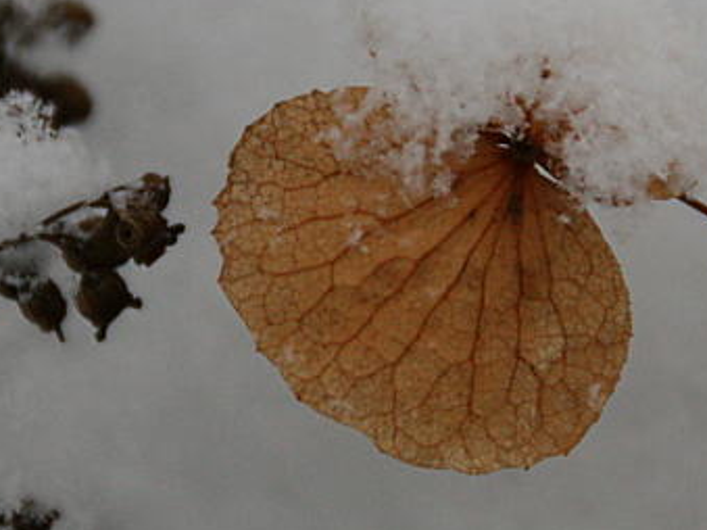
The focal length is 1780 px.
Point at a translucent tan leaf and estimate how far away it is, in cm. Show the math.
Position in the image: (420, 288)
Edge pixels: (232, 172), (603, 401)
Span in pixels = √((603 - 232)² + (401 - 172)²) = 436 px
Physical span ≈ 2.0 cm
Distance from the camera = focal length · physical span / span in pixels = 1780 · 2.0 / 436 = 8.2 cm
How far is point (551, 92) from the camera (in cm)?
7.9
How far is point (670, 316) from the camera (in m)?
0.089
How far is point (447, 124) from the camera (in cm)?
7.8
